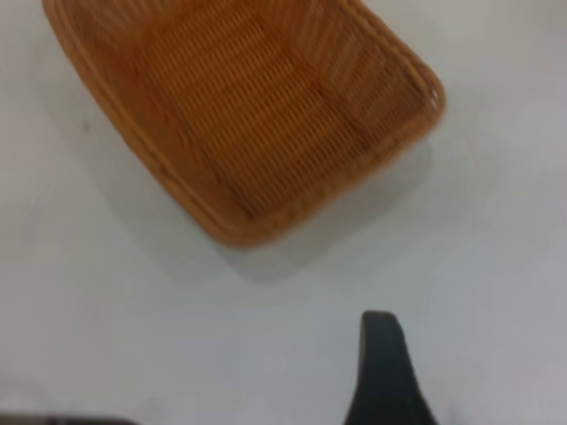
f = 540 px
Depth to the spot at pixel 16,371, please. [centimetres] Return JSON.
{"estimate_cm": 41}
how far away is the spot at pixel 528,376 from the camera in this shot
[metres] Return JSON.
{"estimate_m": 0.39}
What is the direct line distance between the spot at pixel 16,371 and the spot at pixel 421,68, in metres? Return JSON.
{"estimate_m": 0.38}
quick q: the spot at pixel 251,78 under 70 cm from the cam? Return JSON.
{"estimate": true}
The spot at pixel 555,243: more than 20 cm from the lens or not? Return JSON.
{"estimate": true}
